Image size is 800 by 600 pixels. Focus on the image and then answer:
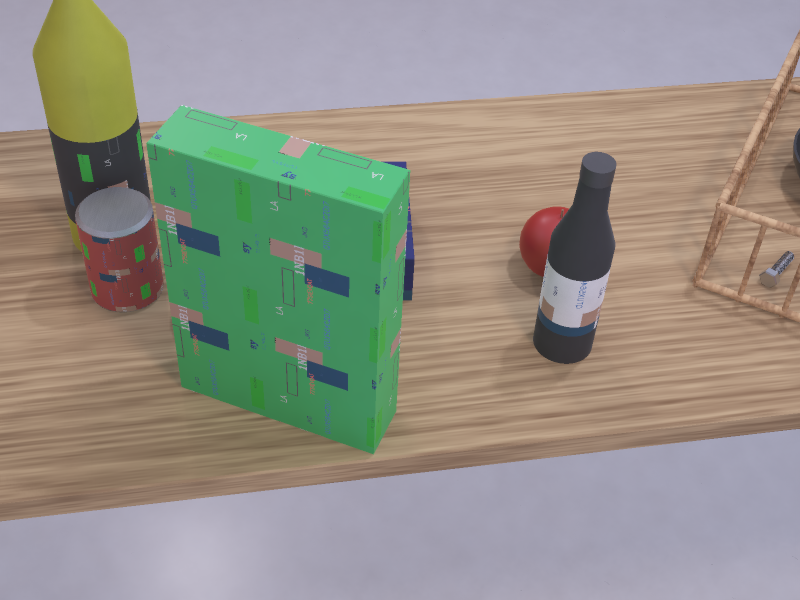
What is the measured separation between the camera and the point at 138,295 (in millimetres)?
1170

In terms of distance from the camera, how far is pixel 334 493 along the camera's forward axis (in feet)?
7.017

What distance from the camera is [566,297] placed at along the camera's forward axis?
1.097 m

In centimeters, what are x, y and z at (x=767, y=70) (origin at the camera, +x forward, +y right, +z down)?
(316.0, 99.4, -62.1)

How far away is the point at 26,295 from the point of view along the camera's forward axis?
119.7 centimetres

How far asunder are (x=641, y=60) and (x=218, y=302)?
7.870ft

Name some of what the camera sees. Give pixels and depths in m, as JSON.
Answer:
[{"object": "bolt", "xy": [774, 272], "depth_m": 1.238}, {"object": "can", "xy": [120, 249], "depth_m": 1.120}]

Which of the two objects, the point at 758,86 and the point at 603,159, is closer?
the point at 603,159

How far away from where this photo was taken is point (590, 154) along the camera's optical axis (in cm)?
102.4

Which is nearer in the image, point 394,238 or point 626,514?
point 394,238

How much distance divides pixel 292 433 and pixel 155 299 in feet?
0.728

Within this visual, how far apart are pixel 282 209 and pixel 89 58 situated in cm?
30.1

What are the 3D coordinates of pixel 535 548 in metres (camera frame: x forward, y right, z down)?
(2.073, 0.241, 0.441)

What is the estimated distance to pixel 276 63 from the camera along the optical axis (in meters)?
3.092

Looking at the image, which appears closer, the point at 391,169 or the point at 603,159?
the point at 391,169

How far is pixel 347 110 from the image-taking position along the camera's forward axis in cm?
144.0

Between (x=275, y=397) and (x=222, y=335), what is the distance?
7.9 centimetres

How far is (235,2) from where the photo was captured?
3.293m
